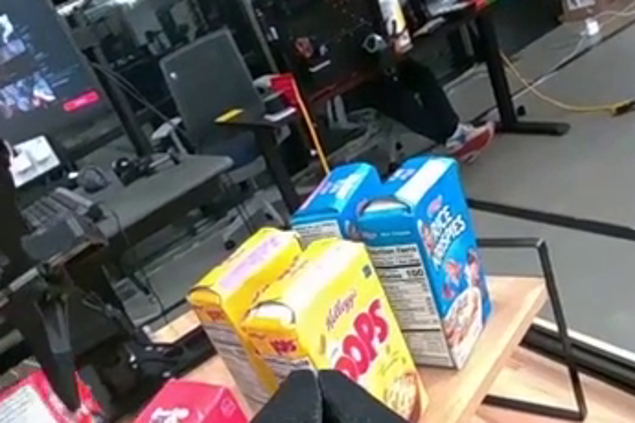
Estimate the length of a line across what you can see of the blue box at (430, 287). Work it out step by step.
True size ≈ 13.6 cm
Edges: (400, 168), (451, 367)
Size in pixels = √((451 - 400)² + (367 - 168)²) = 205 px
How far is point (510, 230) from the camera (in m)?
2.539
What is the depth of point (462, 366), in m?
0.400
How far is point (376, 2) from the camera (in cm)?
249.7
